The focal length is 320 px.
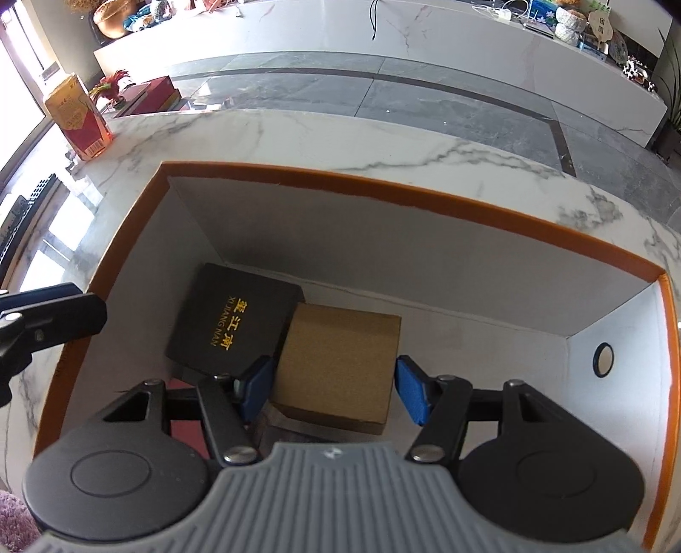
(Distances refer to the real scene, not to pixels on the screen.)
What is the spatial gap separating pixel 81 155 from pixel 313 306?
47.2 cm

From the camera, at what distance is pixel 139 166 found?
0.330 metres

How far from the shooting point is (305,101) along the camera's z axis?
1023 millimetres

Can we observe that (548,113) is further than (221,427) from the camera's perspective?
Yes

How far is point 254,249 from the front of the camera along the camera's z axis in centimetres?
21.0

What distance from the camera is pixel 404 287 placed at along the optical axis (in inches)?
8.09

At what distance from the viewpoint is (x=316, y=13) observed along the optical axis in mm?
1029

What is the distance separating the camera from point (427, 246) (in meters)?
0.158

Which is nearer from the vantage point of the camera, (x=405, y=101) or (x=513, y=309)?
(x=513, y=309)

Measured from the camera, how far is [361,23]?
1031 mm

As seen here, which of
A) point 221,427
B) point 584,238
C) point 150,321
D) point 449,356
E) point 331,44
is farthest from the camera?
point 331,44

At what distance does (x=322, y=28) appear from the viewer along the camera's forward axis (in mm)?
1098

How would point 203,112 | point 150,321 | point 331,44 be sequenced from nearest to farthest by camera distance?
point 150,321 → point 203,112 → point 331,44

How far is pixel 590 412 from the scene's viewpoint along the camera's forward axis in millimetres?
147

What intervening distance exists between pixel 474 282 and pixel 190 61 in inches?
79.13

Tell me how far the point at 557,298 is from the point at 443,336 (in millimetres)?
84

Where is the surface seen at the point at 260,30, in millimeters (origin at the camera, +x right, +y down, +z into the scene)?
(-367, -1251, 1154)

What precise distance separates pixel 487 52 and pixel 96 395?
1551mm

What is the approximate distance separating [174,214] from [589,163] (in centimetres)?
129.6

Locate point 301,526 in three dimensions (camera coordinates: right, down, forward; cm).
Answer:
(-0.5, 3.6, 3.8)

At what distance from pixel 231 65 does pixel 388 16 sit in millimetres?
798

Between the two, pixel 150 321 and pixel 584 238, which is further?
pixel 150 321

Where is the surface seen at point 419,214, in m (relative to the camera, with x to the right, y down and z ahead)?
(0.038, -0.032, 0.138)
